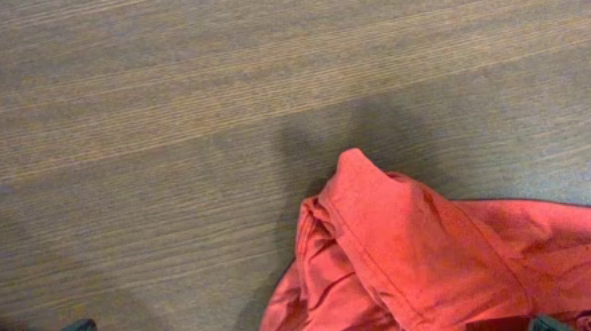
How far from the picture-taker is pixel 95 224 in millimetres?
339

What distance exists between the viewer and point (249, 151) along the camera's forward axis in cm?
35.5

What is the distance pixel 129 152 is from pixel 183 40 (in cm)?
10.1

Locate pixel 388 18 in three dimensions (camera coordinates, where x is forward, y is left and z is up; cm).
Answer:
(37.8, -8.1, 12.7)

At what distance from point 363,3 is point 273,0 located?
7.7cm

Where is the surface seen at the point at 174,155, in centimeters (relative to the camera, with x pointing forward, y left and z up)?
(35.0, 9.5, 0.8)

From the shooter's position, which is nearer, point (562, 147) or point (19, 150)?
point (19, 150)

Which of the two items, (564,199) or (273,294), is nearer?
(273,294)

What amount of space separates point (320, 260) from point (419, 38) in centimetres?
21.1

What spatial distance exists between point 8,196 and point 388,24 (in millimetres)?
334

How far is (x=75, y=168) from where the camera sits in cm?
34.3

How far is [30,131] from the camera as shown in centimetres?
34.4

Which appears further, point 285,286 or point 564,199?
point 564,199

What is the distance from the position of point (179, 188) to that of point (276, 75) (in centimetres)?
12.1

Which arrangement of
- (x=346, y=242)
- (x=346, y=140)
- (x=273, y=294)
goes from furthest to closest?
(x=346, y=140), (x=273, y=294), (x=346, y=242)

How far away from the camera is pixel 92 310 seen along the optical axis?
0.331 metres

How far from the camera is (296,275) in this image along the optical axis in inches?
12.98

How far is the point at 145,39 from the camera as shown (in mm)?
359

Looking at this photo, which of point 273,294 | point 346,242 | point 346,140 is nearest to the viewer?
point 346,242

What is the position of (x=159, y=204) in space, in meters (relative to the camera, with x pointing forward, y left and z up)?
(0.344, 0.106, -0.031)

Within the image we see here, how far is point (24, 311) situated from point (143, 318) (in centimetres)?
8.7

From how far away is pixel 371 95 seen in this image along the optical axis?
14.51 inches

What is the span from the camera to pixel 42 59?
0.351 meters
